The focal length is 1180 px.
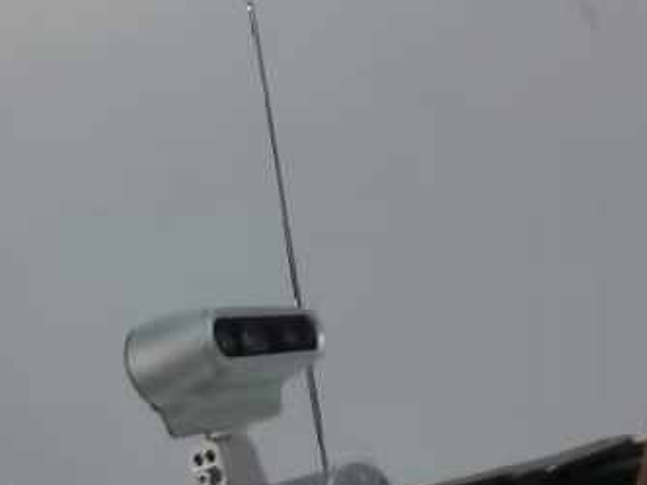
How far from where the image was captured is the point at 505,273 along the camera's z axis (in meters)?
0.84

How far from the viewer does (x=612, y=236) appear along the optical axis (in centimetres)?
85.7

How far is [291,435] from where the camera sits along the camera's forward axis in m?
0.81

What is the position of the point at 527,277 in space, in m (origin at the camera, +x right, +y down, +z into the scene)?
(0.144, 0.025, 0.843)

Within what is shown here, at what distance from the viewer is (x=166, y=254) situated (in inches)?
31.46

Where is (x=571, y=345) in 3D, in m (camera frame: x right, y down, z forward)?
(0.175, 0.073, 0.845)

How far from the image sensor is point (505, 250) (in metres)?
0.84

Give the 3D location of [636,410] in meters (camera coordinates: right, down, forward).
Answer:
(0.220, 0.118, 0.848)

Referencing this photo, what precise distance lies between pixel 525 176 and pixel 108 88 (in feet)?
0.98

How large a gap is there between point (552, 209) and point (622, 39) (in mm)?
136

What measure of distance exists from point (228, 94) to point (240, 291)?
0.14 m

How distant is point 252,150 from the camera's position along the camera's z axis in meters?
0.82

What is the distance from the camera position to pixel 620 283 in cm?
85.5

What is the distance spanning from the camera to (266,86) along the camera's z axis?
82.3 cm

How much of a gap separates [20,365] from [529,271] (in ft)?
1.18

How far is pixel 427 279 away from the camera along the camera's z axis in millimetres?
831

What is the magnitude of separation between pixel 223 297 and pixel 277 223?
0.06 meters

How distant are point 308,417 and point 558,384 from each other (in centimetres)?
17.8
